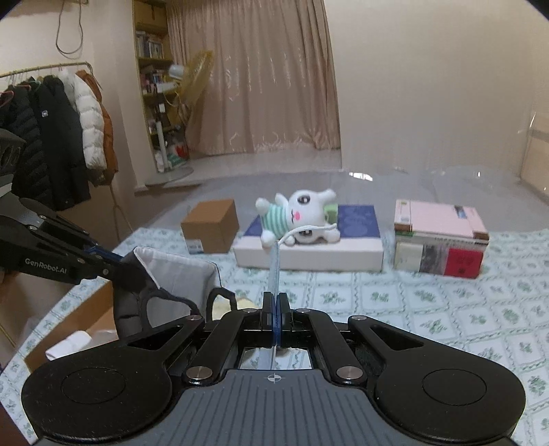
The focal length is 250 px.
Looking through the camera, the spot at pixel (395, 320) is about 42.4 centimetres away.
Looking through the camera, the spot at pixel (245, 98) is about 195.1 centimetres away.
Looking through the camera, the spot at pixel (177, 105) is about 173.1 centimetres away.
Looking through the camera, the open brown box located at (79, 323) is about 44.8 centimetres away.
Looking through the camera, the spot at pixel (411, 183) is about 105.8 centimetres away.
